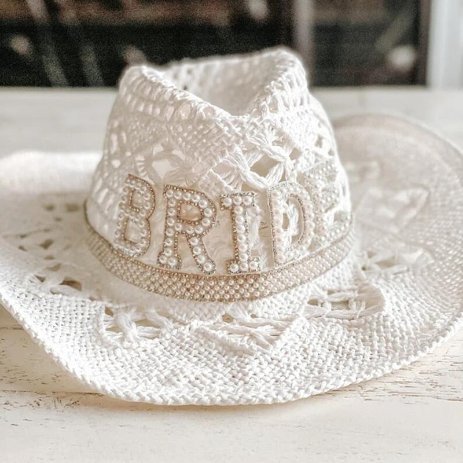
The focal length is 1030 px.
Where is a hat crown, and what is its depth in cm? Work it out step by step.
Position in the image: (219, 167)
Opposite edges: (96, 172), (339, 165)
Size in pixels = √((339 − 96)² + (172 − 165)²) = 243 px
True size ≈ 16.2 cm
Distance = focal length × true size / size in pixels = 1030 × 16.2 / 243 = 68.7 cm
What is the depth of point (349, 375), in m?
0.634
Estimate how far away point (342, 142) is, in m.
0.881
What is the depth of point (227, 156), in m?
0.658
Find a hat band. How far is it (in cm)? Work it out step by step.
Position in the image: (219, 282)
Opposite edges: (112, 273), (346, 254)
Size in pixels = √((346 − 112)² + (273 − 254)²) = 235 px
True size ≈ 15.8 cm
Distance = focal length × true size / size in pixels = 1030 × 15.8 / 235 = 69.3 cm
